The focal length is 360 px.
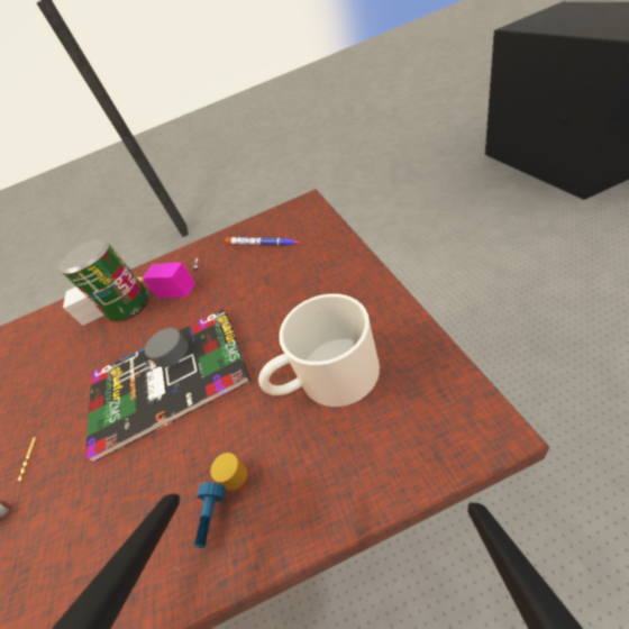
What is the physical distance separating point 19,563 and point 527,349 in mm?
1177

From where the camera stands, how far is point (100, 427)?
0.422 m

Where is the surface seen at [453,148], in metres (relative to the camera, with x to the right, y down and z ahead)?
(0.765, -0.914, 2.000)

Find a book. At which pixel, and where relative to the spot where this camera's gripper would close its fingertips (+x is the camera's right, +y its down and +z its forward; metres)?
(162,392), offset (-0.184, 0.034, 0.321)

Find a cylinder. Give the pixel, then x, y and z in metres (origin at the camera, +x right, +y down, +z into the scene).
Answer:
(229, 471), at (-0.077, 0.143, 0.330)

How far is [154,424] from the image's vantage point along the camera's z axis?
0.405 m

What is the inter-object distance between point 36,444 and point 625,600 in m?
1.027

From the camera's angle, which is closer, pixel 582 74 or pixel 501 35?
pixel 582 74

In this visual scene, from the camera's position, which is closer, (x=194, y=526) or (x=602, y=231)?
(x=194, y=526)

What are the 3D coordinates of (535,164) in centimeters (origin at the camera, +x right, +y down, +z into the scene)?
(97.0, -65.9, 159.4)

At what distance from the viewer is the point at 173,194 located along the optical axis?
260.0cm

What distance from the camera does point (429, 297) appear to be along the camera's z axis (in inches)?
51.82

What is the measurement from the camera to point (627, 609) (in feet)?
2.209

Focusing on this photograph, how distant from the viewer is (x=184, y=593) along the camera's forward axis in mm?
294

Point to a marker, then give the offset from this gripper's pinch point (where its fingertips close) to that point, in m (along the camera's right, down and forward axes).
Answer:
(260,242), offset (-0.094, -0.180, 0.494)

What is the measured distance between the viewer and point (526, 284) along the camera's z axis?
1240mm

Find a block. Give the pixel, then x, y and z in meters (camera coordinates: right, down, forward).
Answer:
(169, 280), at (-0.220, -0.052, 0.548)

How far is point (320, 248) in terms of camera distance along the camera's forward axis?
0.565 metres

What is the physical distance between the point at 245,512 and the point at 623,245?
1.511 meters

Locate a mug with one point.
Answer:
(322, 340)

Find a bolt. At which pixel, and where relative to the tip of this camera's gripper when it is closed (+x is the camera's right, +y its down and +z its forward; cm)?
(209, 498), offset (-9.6, 10.5, 21.2)

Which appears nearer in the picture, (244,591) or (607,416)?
(244,591)

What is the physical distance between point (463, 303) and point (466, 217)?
0.515 m
